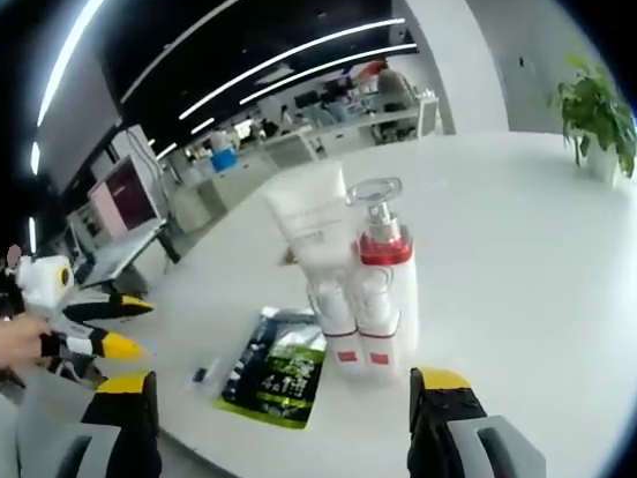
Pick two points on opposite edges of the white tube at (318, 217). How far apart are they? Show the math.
Physical size ≈ 5.1 cm
Edge pixels: (278, 225), (347, 212)
Apparent size = √((347 - 278)² + (225 - 212)²) = 70 px
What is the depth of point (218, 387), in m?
0.273
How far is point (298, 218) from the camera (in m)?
0.173
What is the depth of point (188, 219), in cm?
358.0
